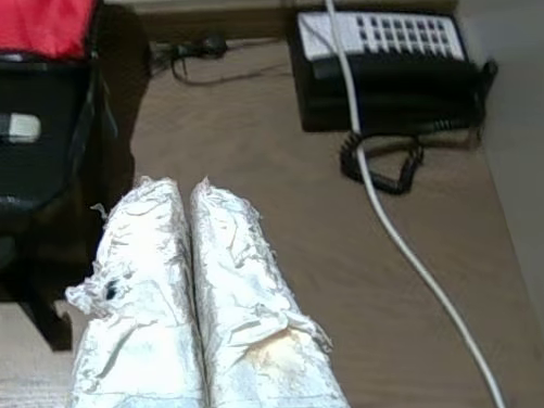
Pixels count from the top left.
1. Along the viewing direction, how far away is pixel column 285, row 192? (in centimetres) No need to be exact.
86 centimetres
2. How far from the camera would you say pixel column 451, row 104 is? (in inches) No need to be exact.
35 inches
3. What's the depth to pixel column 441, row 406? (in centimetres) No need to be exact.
75 centimetres
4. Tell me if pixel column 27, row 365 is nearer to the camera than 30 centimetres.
No
